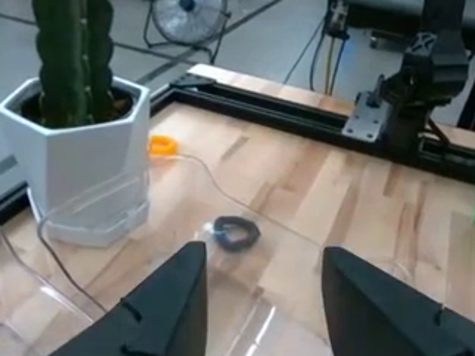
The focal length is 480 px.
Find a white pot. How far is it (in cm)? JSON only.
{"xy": [78, 175], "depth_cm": 44.7}
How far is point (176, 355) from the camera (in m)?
0.068
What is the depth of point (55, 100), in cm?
44.3
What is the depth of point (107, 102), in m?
0.463
